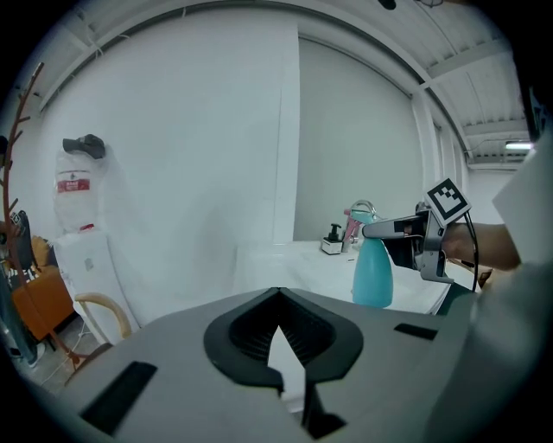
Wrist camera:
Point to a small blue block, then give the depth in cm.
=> I don't see the small blue block anywhere in the frame.
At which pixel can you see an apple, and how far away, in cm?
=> I can't tell, because I don't see any apple.
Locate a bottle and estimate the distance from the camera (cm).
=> (373, 272), 19.8cm
